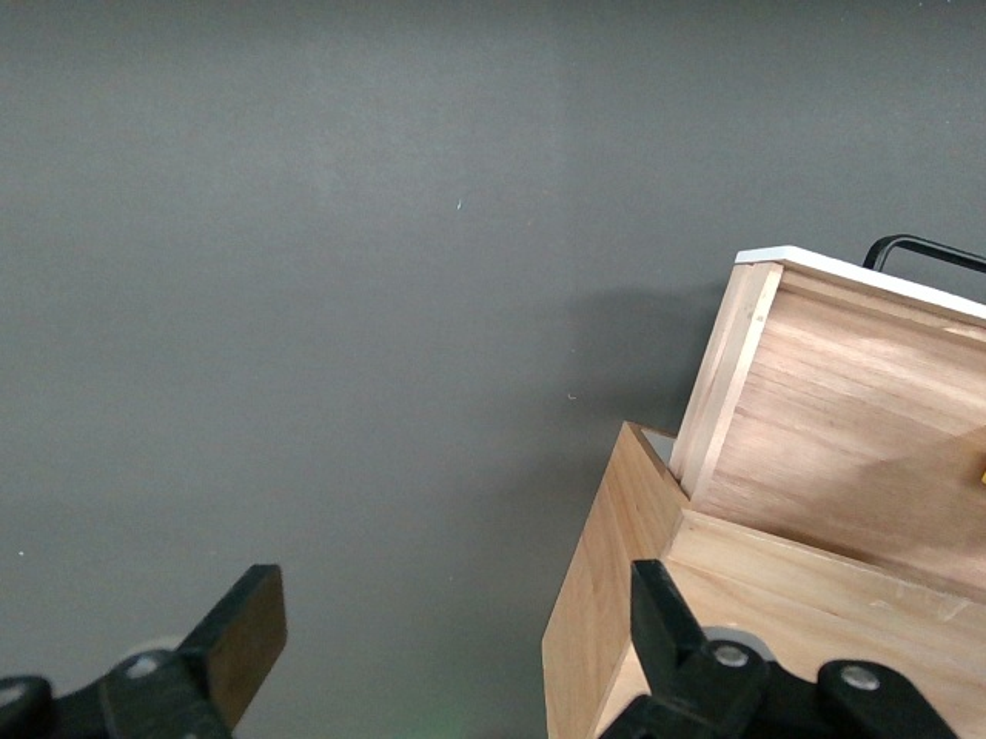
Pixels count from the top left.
<question>So is the handle at [905, 242] left of the fingers, or right of them?</question>
<answer>right</answer>
<question>vertical offset of the handle at [905, 242] from the tool axis in the gripper's frame, in centimeters? A rough figure will do.</question>
<answer>up: 13 cm</answer>
<question>Along the gripper's forward direction, how far do the fingertips have left to the handle at [905, 242], in centimeters? A rough figure will do.</question>
<answer>about 25 cm</answer>
